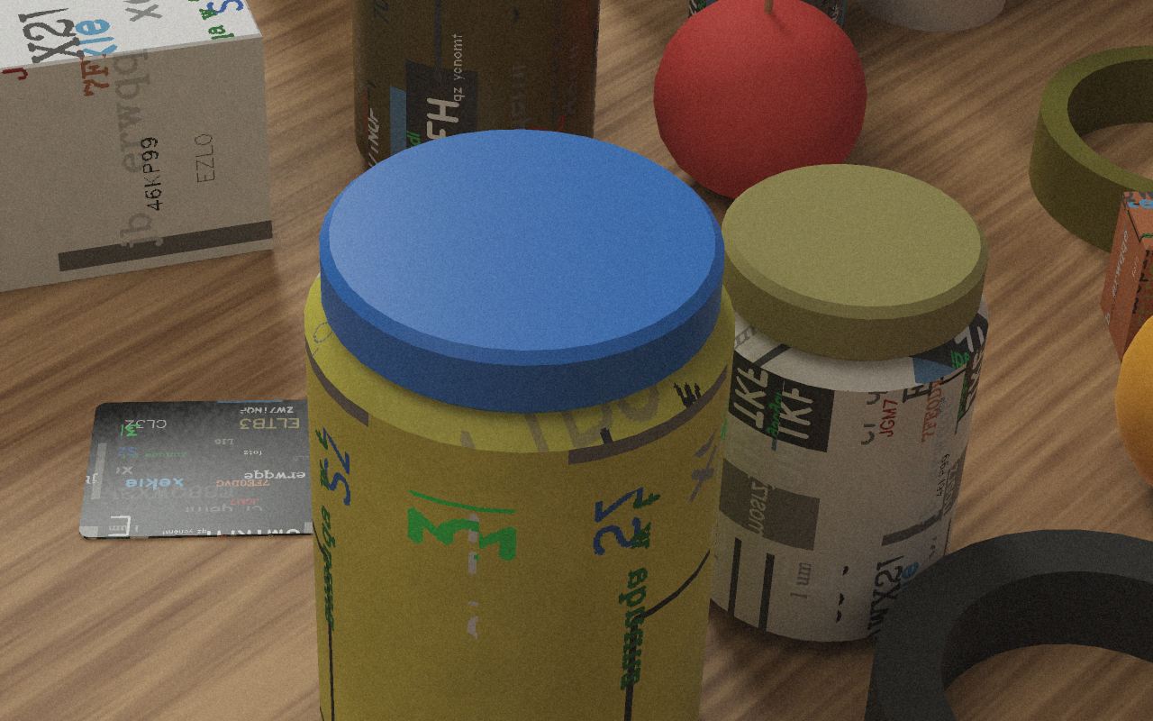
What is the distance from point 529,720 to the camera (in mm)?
498

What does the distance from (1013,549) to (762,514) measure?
6.6 cm

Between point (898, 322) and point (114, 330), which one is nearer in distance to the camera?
point (898, 322)

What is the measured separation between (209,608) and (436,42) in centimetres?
18.9

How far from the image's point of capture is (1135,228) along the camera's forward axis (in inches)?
26.17

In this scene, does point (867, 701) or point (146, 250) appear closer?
point (867, 701)

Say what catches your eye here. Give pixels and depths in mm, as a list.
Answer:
- jar [516, 433]: 454 mm

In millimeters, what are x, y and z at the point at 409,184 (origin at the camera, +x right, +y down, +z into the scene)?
(-34, -36, 488)

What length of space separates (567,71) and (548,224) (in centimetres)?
23.8

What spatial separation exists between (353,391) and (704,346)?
0.228 ft

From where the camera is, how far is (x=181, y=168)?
0.68 metres

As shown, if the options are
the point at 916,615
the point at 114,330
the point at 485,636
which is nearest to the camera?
the point at 485,636

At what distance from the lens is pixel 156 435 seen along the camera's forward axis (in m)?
0.64

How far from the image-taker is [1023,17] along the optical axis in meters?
0.83

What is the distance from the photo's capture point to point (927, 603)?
1.850ft

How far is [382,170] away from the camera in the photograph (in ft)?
1.61

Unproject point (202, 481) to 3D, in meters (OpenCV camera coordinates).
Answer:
(-0.097, 0.031, 0.624)

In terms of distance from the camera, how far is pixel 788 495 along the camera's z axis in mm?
553
